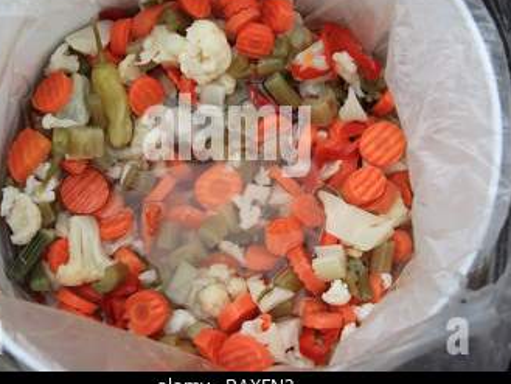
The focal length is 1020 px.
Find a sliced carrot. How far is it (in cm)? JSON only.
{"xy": [27, 154], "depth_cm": 66.9}
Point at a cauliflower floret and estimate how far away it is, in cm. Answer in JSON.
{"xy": [83, 254], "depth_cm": 66.7}
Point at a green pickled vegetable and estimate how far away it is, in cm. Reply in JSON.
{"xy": [112, 97], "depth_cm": 68.4}
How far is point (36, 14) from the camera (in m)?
0.652
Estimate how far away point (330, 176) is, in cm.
69.7
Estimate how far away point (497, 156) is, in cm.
61.1
